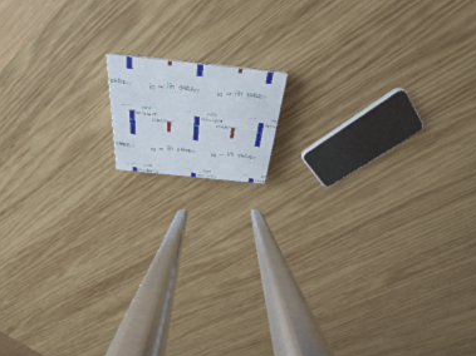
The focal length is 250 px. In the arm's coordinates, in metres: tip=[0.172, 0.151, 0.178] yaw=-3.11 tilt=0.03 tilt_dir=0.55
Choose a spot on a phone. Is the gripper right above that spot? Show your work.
Phone: pixel (363, 137)
Going straight down, the gripper lands at: (222, 117)
Offset right in the image ≈ 0.187 m
Offset up in the image ≈ -0.031 m
Image right, in the arm's axes = (cos(yaw), sin(yaw)) = (cos(-3.11), sin(-3.11)) = (-1.000, -0.032)
Image up, in the arm's axes = (-sin(yaw), cos(yaw)) = (0.032, -1.000)
Move = offset right × image right + offset up × image up = 0.187 × (-1.000, -0.032) + (-0.031) × (0.032, -1.000) = (-0.188, 0.025) m
Goal = tip + move = (0.172, 0.151) + (-0.188, 0.025) = (-0.016, 0.176) m
Length of the move = √((-0.188)² + 0.025²) = 0.190 m
Lined up (within 0.02 m)? 0.190 ≥ 0.02, so no
